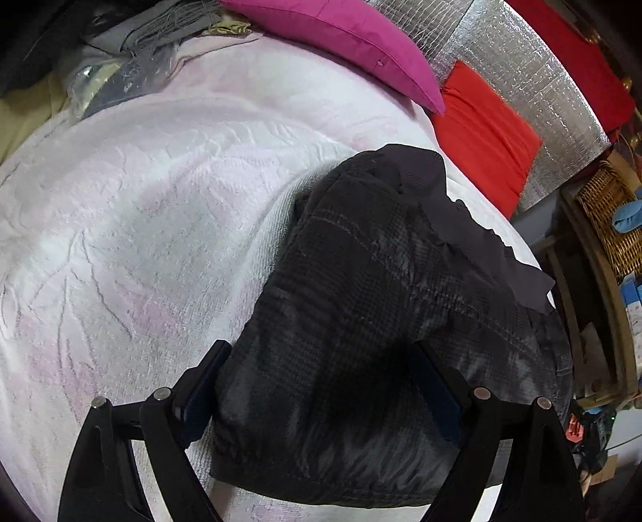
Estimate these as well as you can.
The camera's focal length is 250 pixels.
(1) In this picture, how far from the camera is the spot at pixel <319, 147>? Answer in centimeters. Digits only.
Solution: 27.6
(2) How far from the camera would you say the spot at pixel <192, 87> is? Answer in centimeters. Digits only.
Solution: 26.4
(3) closer to camera: the spot at pixel <274, 388> or the spot at pixel <365, 127>?
Solution: spot at pixel <274, 388>
(4) Based on this photo, what's the distance between the spot at pixel <235, 399> and the spot at pixel <274, 388>? Answer in centimeters. Digits only.
Solution: 1.6
(5) What distance separates the spot at pixel <462, 423> from the camera? Answer in centimeters. Digits only.
Solution: 6.0
(6) The spot at pixel <319, 147> to the spot at pixel <192, 87>, how far? Answer in centimeters. Digits only.
Solution: 24.5
(7) Tell me if the spot at pixel <295, 482> is nearer to the camera than 15 cm.
Solution: Yes.
(8) Estimate the distance between the camera and the spot at pixel <235, 399>. Answer in centimeters. Digits only.
Solution: 8.0
